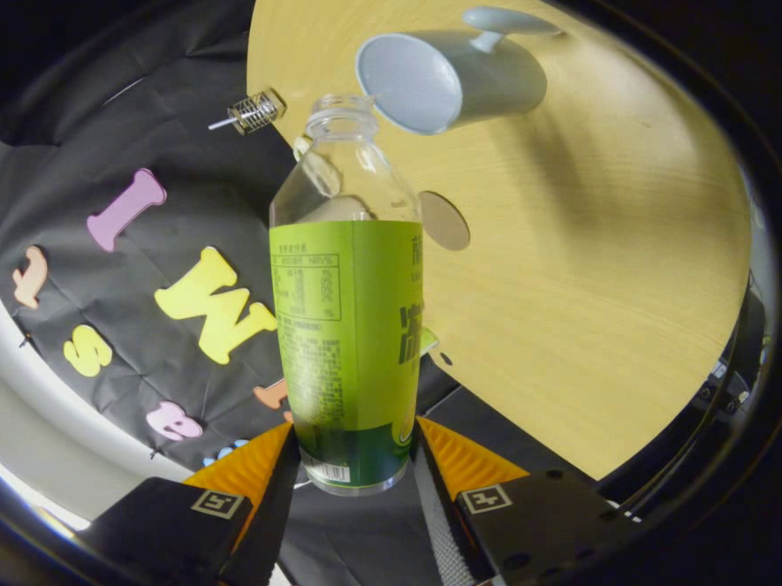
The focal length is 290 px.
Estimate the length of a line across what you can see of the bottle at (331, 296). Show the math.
Physical size ~ 5.3 cm
Opposite edges: (276, 299), (423, 291)
Size in the image = sqrt((423 - 276)**2 + (299 - 291)**2) = 147 px
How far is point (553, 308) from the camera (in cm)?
29.6
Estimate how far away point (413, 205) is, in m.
0.095
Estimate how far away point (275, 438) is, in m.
0.116
